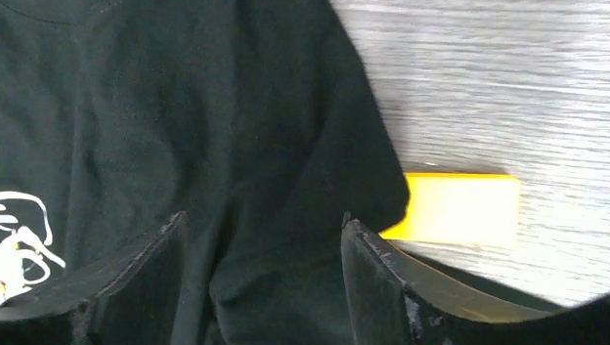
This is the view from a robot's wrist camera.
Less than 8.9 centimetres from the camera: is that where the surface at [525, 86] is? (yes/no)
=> No.
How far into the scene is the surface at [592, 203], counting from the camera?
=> Approx. 16.2 centimetres.
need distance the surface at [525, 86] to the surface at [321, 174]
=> Approx. 8.2 centimetres.
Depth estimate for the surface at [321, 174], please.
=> Approx. 17.5 centimetres.
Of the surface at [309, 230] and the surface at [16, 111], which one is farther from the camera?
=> The surface at [16, 111].
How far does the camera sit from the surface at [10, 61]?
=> Approx. 21.0 centimetres.
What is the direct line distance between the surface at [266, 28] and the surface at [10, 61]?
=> Approx. 14.2 centimetres.
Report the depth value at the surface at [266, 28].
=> Approx. 17.8 centimetres.
